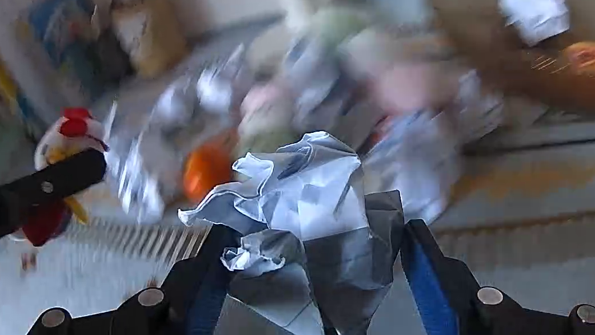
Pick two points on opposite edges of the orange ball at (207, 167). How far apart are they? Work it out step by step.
True size ≈ 4.4 cm
Endpoints: (182, 185), (230, 152)
Apparent size = √((230 - 182)² + (185 - 152)²) = 58 px
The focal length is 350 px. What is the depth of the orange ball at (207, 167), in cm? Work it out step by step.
Depth = focal length · true size / apparent size = 350 · 4.4 / 58 = 26.6 cm
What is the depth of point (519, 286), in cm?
14.7
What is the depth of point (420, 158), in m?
0.17
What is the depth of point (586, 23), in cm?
25.7
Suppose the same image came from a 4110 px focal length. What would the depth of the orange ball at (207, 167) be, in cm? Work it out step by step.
Depth = focal length · true size / apparent size = 4110 · 4.4 / 58 = 311.8 cm
